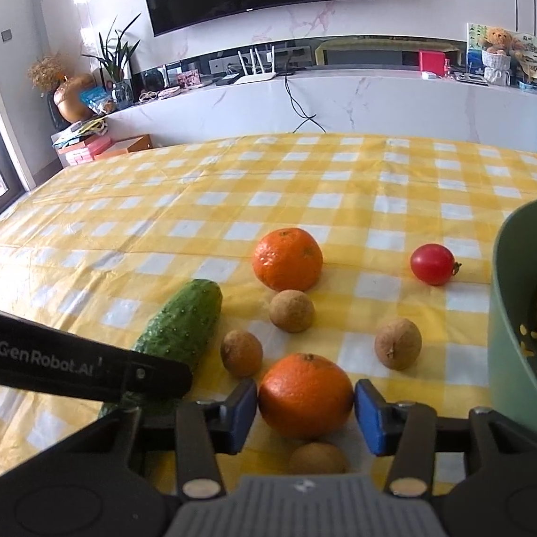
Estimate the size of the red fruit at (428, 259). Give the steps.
Actual size ~ 3.0 cm
Opposite edges: (418, 247), (448, 280)
Size in pixels = sqrt((448 - 418)**2 + (280 - 247)**2) = 45 px
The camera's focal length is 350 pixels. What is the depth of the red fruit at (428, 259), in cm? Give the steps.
Distance from the camera = focal length * actual size / size in pixels = 350 * 3.0 / 45 = 23.3 cm
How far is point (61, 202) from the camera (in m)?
0.457
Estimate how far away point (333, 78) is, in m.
1.353
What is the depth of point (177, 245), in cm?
30.4
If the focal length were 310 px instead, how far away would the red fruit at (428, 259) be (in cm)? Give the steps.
Distance from the camera = focal length * actual size / size in pixels = 310 * 3.0 / 45 = 20.7 cm
